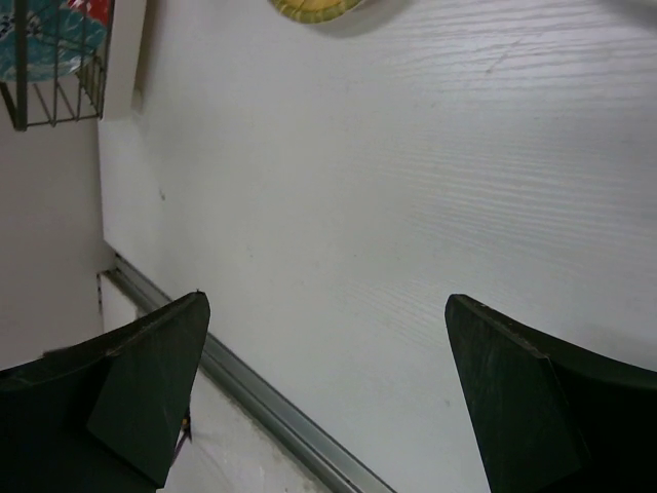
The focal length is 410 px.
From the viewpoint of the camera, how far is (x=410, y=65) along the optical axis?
0.241 metres

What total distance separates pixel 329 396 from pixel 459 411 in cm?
12.0

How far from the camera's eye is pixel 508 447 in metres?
0.097

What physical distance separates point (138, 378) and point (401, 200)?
196 mm

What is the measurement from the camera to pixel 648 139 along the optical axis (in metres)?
0.164

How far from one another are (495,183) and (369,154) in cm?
8.9

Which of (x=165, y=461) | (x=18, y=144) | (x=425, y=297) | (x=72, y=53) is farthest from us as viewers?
(x=18, y=144)

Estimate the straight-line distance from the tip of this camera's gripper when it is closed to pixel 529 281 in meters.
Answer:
0.119

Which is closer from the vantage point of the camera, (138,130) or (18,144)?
(138,130)

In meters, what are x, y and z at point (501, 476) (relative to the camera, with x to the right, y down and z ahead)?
(0.045, 0.059, 0.101)

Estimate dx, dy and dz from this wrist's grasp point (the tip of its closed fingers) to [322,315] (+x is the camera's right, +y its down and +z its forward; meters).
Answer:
(-0.002, 0.036, 0.177)

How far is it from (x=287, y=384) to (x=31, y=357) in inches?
25.68

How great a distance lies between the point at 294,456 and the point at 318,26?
1.234ft

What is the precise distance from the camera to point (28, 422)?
62mm

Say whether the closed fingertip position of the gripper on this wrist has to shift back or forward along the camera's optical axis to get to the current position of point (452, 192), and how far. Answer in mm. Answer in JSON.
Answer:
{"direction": "forward", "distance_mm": 82}

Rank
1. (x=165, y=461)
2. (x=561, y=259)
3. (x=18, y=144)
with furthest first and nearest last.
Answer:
1. (x=18, y=144)
2. (x=561, y=259)
3. (x=165, y=461)

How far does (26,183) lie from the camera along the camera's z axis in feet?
2.208

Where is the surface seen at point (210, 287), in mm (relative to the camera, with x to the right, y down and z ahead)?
(-131, 48, 465)

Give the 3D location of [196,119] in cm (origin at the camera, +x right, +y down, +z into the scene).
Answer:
(-14.1, -13.7, 44.2)

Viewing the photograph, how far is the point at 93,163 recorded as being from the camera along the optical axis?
73.2 centimetres

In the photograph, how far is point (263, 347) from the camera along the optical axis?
0.398 meters

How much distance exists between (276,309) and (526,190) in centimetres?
24.1

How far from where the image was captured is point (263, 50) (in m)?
0.342

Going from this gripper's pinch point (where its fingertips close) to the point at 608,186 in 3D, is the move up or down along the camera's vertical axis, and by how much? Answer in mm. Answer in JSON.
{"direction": "up", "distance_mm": 47}

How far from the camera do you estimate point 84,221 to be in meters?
0.749

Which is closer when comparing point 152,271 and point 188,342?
point 188,342
